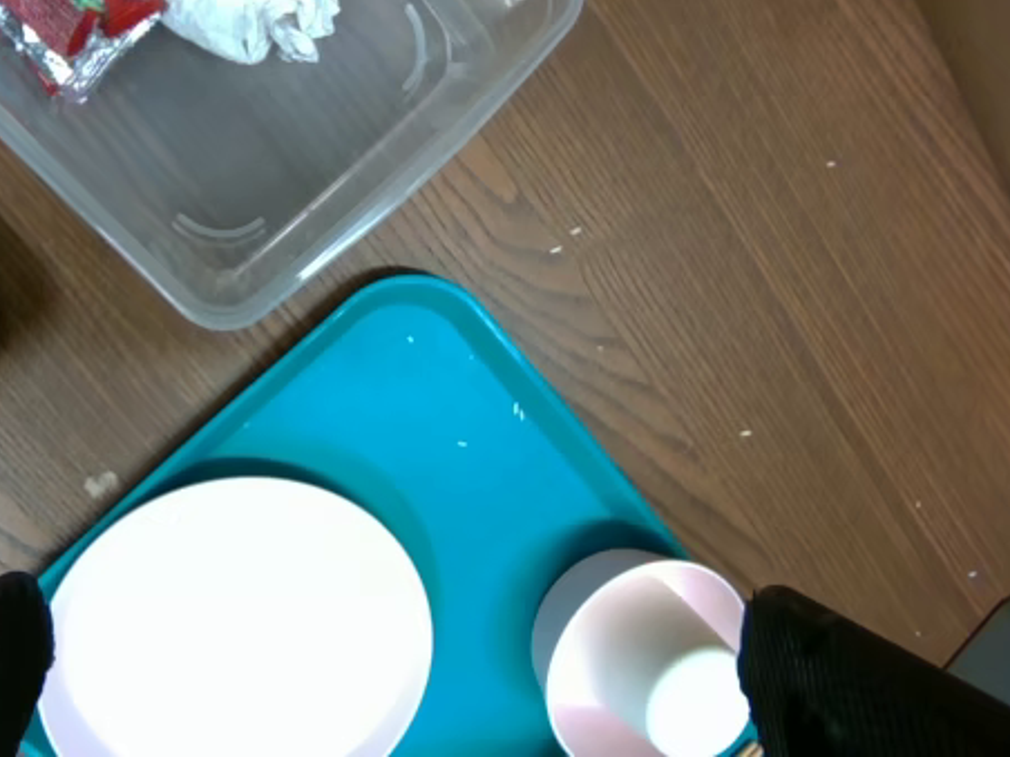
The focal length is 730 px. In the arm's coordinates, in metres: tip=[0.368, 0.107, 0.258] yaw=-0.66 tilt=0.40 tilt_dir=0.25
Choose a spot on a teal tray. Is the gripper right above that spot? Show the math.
Teal tray: pixel (403, 414)
Spot straight below the gripper: (256, 352)
Offset right in the image ≈ 0.072 m
Offset up in the image ≈ -0.033 m
Image right, in the arm's axes = (cos(yaw), sin(yaw)) = (cos(-0.66), sin(-0.66)) = (0.790, -0.613)
Image up, in the arm's axes = (-sin(yaw), cos(yaw)) = (0.613, 0.790)
Move = offset right × image right + offset up × image up = 0.072 × (0.790, -0.613) + (-0.033) × (0.613, 0.790) = (0.037, -0.070) m
New position = tip + move = (0.368, 0.107) + (0.037, -0.070) = (0.405, 0.037) m
Length of the move = √(0.037² + (-0.070)²) = 0.079 m
Lined up (within 0.02 m)? 0.079 ≥ 0.02, so no
